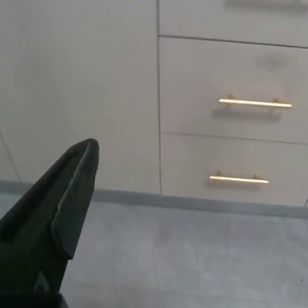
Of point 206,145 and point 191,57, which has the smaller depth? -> point 191,57
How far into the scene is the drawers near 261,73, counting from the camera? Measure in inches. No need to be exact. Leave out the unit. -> 21
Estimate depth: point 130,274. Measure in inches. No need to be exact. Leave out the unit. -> 29
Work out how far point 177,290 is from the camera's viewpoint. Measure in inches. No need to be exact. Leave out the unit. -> 28
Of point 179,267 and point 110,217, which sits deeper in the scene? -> point 110,217
